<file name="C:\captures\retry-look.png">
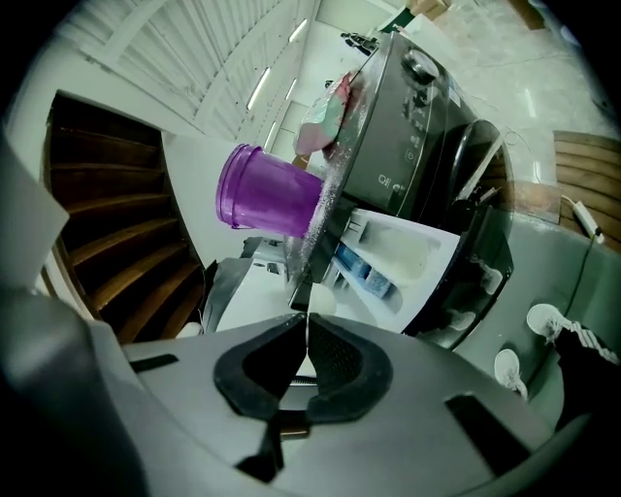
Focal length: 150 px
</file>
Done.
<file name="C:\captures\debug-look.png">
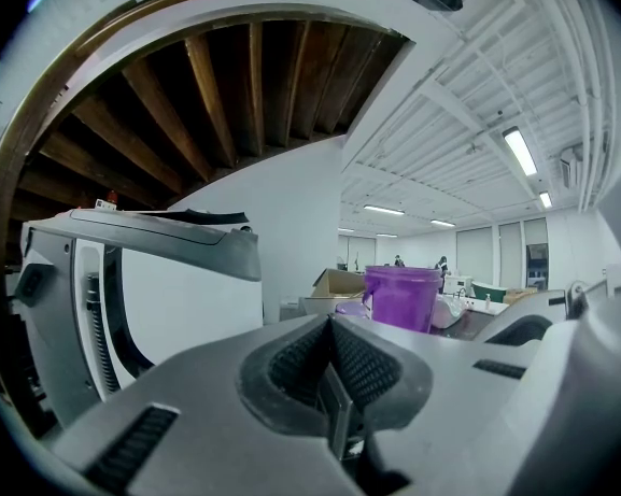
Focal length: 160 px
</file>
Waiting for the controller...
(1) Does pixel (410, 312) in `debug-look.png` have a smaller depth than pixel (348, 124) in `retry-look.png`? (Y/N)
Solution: N.
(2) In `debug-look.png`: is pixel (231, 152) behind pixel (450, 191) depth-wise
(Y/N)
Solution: N.
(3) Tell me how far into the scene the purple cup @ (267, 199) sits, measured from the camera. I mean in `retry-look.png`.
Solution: Around 0.226 meters.
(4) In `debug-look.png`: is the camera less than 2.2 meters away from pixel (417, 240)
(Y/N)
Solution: N.
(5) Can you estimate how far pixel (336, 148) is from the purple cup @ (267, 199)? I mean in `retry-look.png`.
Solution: Around 0.157 meters.
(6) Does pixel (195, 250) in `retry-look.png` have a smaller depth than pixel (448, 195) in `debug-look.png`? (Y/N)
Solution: Y.
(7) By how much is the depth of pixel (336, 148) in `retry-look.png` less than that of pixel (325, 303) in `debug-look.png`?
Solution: 0.379 meters.
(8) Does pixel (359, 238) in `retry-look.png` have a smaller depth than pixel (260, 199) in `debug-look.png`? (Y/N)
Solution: Y.
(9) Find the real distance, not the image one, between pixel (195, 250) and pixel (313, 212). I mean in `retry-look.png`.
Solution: Around 1.715 meters.
